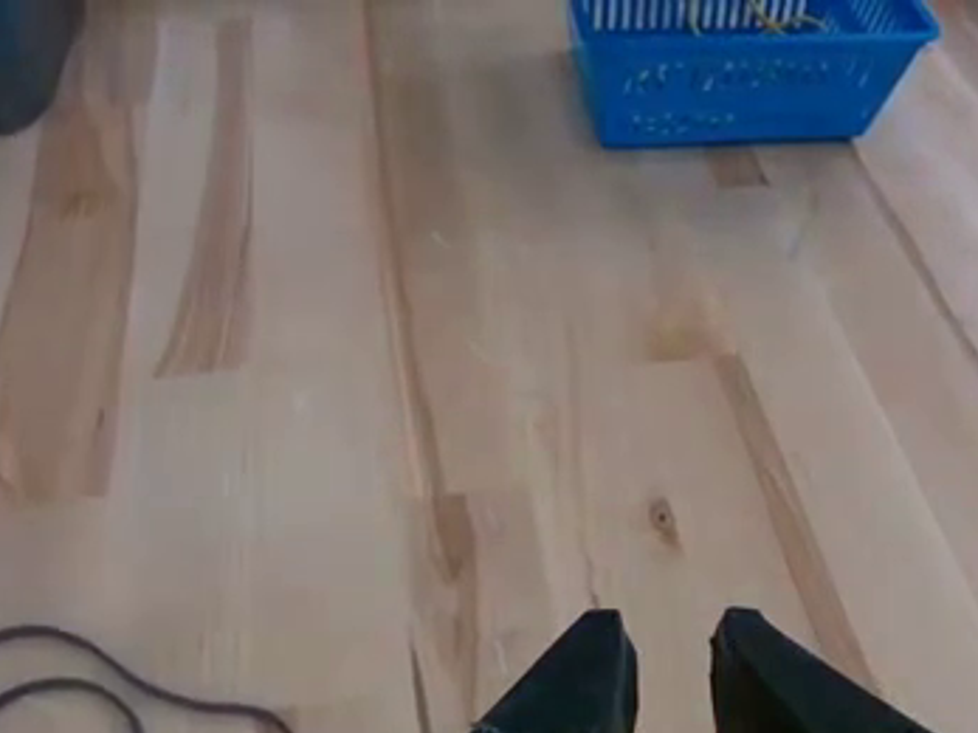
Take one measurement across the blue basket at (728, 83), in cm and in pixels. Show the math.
Physical size ≈ 13.7 cm
Edge pixels: (579, 73), (900, 73)
Size in pixels = 900 − 579 = 321 px
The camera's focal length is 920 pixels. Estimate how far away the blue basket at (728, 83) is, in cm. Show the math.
Distance = focal length × physical size / size in pixels = 920 × 13.7 / 321 = 39.3 cm
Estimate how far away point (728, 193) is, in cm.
39.8
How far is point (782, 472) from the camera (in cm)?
31.2
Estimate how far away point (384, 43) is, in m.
0.444
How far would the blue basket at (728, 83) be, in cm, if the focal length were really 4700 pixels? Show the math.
Distance = focal length × physical size / size in pixels = 4700 × 13.7 / 321 = 200.6 cm
